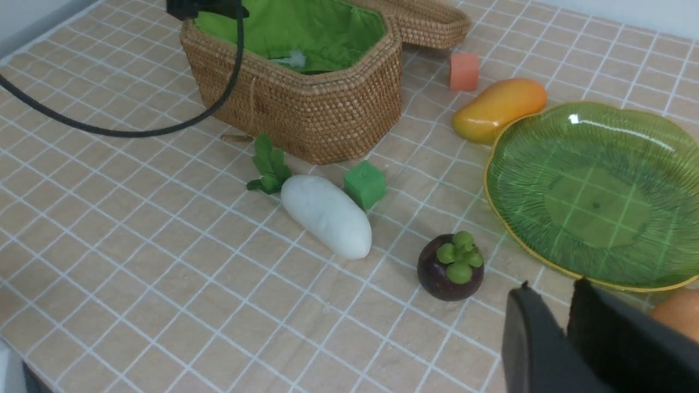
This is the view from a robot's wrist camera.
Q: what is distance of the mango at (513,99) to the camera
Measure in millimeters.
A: 590 mm
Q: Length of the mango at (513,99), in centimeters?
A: 11.3 cm
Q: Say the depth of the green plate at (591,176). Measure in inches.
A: 22.4 in
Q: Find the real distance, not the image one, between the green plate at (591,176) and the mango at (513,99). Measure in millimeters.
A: 126 mm
